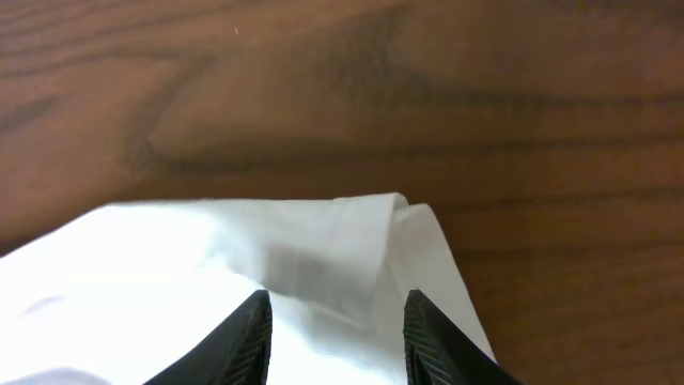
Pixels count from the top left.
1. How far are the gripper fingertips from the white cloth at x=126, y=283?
The fingertips are 8.7 cm from the white cloth.
